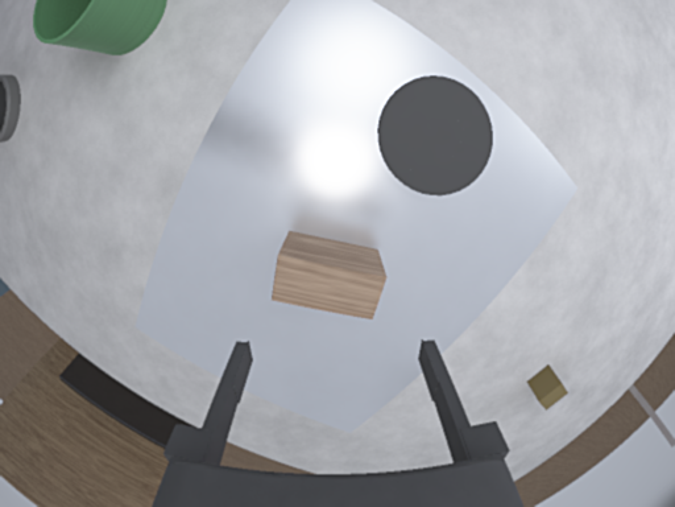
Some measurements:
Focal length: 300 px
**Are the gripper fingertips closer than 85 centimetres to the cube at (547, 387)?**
yep

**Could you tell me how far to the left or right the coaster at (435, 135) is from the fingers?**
8.0 centimetres right

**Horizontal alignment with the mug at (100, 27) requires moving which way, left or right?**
left

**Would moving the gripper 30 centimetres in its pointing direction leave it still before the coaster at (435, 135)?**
nope

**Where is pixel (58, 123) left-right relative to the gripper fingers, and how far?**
29.7 centimetres left

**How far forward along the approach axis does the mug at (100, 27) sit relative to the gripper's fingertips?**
~5.8 centimetres

